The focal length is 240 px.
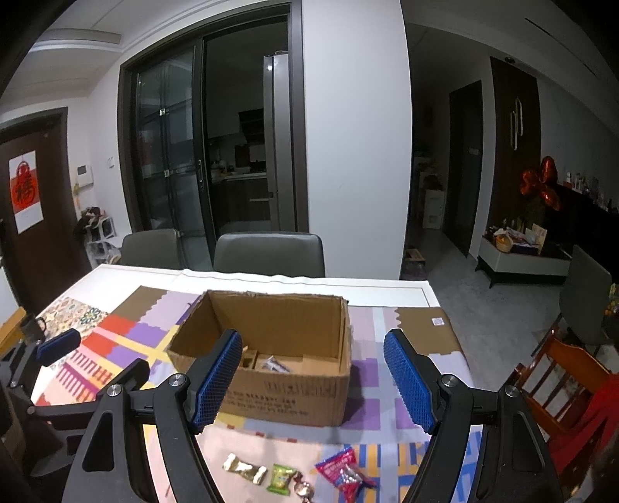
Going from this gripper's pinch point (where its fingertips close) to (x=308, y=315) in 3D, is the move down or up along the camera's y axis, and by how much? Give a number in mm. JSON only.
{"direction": "down", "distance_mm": 41}

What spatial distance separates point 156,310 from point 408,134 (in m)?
1.395

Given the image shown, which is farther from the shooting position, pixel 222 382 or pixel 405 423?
pixel 405 423

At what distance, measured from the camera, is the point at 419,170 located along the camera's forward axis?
10.581 feet

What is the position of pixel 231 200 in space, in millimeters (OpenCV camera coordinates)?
(-1243, -1003, 3398)

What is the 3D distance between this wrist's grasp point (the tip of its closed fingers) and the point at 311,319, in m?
0.254

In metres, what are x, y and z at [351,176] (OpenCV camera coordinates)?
(0.214, -0.504, 1.257)

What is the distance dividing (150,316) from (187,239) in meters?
1.384

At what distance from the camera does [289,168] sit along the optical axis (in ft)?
4.566

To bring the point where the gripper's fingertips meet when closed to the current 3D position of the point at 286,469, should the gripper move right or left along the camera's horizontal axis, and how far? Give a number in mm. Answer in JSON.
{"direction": "left", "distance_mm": 37}

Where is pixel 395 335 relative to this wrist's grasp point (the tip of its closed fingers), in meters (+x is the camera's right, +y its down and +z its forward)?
(0.039, -0.003, -0.022)

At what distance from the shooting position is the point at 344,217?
1.379 metres

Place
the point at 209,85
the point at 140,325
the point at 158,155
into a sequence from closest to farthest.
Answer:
1. the point at 140,325
2. the point at 158,155
3. the point at 209,85

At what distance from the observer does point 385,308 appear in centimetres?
56.4

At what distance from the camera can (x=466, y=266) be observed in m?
2.224

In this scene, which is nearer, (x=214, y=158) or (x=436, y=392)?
(x=436, y=392)

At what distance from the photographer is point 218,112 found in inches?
115.08

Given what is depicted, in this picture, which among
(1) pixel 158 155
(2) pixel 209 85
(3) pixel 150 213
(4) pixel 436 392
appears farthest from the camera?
(2) pixel 209 85

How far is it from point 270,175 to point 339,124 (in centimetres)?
63.8

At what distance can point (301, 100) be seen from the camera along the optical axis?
108.6cm

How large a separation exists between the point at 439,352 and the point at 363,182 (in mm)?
1066

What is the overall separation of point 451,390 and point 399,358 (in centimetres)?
3.2

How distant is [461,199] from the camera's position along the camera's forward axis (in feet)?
8.267

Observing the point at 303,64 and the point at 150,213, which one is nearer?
the point at 303,64

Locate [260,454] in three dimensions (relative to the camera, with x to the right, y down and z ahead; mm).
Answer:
(-76, 271, 260)

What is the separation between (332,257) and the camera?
1.510m

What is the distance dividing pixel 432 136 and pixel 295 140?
2983 mm
